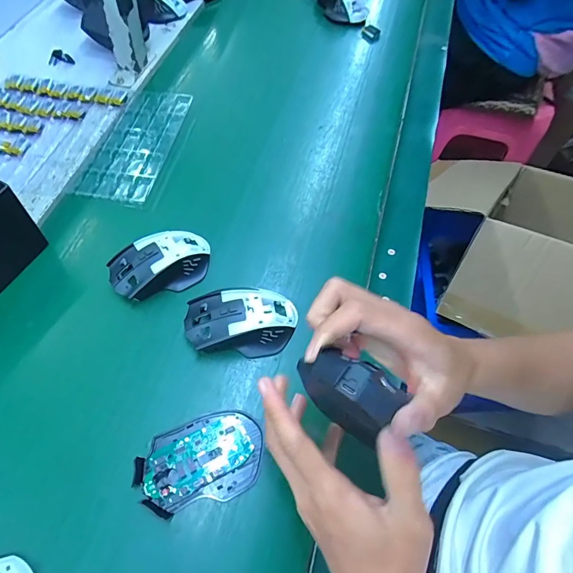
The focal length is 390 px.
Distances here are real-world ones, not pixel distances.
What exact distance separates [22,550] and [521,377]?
438 millimetres

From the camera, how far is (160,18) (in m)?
0.73

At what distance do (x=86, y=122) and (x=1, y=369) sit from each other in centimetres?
37.5

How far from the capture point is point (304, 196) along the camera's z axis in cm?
52.4

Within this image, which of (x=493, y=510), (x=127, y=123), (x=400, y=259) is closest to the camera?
(x=493, y=510)

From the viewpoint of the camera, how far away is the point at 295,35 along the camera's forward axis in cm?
83.1

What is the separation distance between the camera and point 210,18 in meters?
0.82

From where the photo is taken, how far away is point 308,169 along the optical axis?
552 mm

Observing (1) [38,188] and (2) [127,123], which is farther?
(2) [127,123]

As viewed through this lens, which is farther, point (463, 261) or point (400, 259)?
point (463, 261)

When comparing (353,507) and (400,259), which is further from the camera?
(400,259)

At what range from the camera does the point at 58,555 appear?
276mm

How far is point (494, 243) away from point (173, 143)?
52.6 centimetres

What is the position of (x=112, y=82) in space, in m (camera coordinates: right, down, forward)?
(-0.282, -0.323, 0.621)

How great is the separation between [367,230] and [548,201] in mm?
647

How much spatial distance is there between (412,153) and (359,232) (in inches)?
6.59

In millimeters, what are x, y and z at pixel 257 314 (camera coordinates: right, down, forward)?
(-31, 30, 385)

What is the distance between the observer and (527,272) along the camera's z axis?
674mm

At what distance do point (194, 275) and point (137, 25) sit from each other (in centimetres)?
43.6

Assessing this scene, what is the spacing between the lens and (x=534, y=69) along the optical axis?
1062 millimetres

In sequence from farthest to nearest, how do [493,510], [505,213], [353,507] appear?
[505,213], [493,510], [353,507]

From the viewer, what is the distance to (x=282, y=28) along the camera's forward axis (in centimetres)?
86.4

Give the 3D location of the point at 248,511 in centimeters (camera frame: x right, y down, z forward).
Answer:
(-3.3, 19.3, 31.1)
